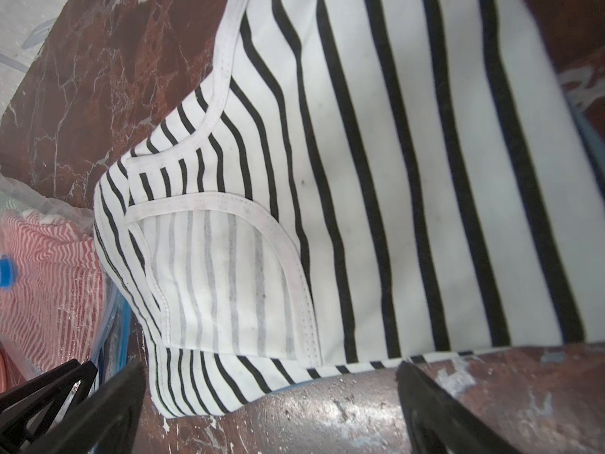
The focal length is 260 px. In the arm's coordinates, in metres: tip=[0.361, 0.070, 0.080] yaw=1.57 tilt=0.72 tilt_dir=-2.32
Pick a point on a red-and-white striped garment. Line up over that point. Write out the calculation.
Red-and-white striped garment: at (50, 306)
Where the gripper would land: (304, 342)
Gap right in the picture ≈ -0.361 m
Gap up in the picture ≈ -0.045 m, after correcting for the viewing angle (in raw pixels, the point is above the landing spot)
Picture right, in the arm's axes = (cos(yaw), sin(yaw)) = (cos(1.57), sin(1.57)) = (0.001, 1.000)
Picture up, in the arm's axes = (-sin(yaw), cos(yaw)) = (-1.000, 0.001)
Move = gap right × picture right + gap up × picture up = -0.361 × (0.001, 1.000) + (-0.045) × (-1.000, 0.001) = (0.045, -0.361) m
Target = tip + move = (0.361, 0.070) + (0.045, -0.361) = (0.406, -0.291) m
Distance to move = √(0.045² + (-0.361)²) = 0.364 m
Already lined up (within 0.02 m)? 0.364 ≥ 0.02, so no
